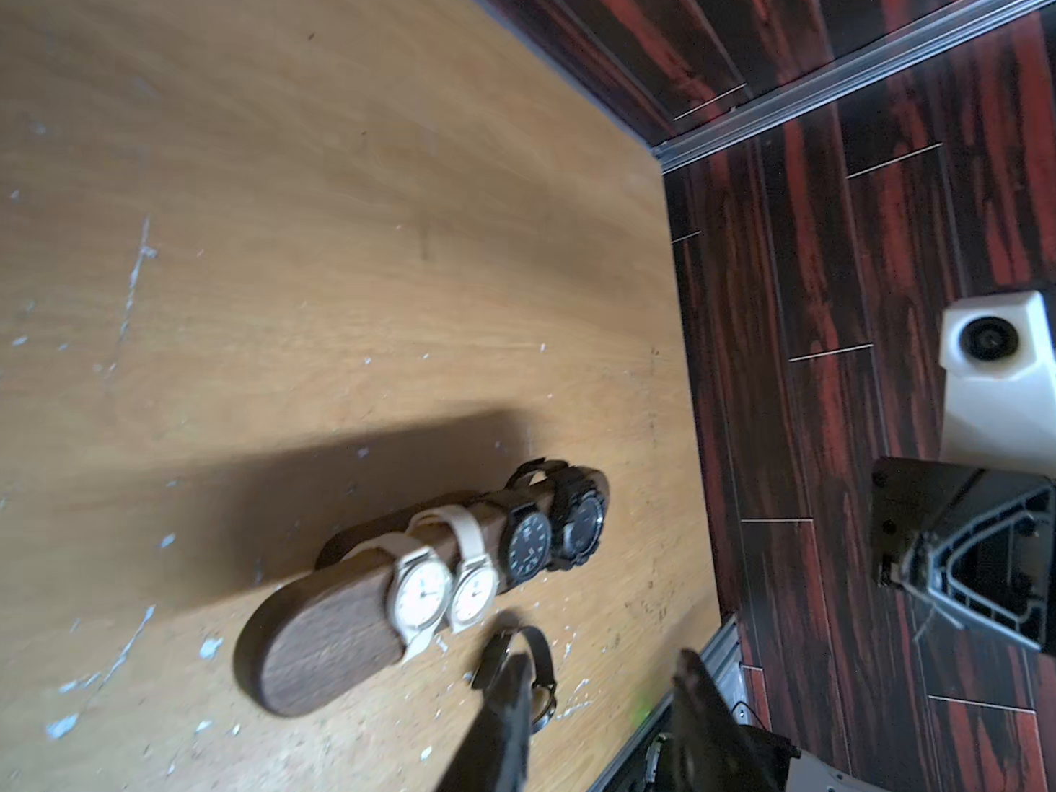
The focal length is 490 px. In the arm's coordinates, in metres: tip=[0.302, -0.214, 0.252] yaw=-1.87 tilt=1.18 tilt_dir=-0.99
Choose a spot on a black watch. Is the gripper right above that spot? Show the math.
Black watch: pixel (526, 542)
Going straight down, the gripper lands at: (149, 617)
Gap right in the picture ≈ 0.148 m
Gap up in the picture ≈ 0.034 m
Picture right, in the arm's axes = (cos(yaw), sin(yaw)) = (cos(-1.87), sin(-1.87)) = (-0.295, -0.956)
Picture up, in the arm's axes = (-sin(yaw), cos(yaw)) = (0.956, -0.295)
Move = gap right * picture right + gap up * picture up = 0.148 * (-0.295, -0.956) + 0.034 * (0.956, -0.295) = (-0.011, -0.152) m
New position = tip + move = (0.302, -0.214) + (-0.011, -0.152) = (0.291, -0.366) m
Length of the move = sqrt((-0.011)^2 + (-0.152)^2) = 0.152 m
Lined up (within 0.02 m)? 0.152 >= 0.02, so no
